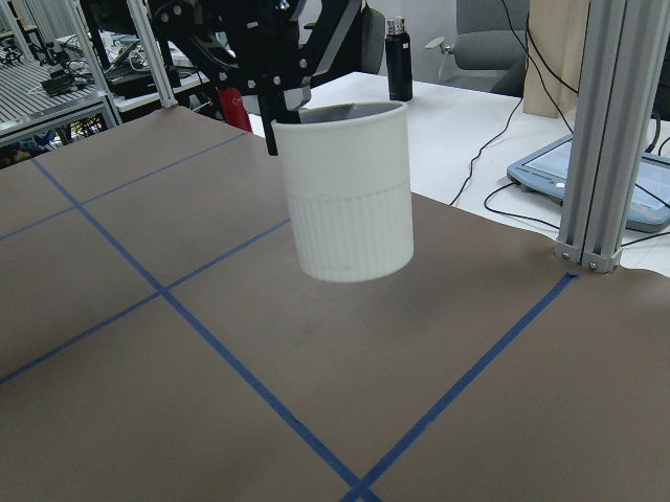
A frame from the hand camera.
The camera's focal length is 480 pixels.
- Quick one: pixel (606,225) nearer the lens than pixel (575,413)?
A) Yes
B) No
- B
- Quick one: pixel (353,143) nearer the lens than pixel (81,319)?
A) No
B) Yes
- B
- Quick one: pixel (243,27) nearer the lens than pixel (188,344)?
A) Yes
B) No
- A
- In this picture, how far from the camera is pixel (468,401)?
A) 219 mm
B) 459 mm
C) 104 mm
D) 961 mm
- B
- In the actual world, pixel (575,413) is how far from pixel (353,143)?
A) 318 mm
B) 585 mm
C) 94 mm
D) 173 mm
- A
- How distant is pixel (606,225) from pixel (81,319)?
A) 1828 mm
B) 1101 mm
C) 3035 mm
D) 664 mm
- D
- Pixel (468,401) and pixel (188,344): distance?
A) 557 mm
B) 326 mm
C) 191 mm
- B
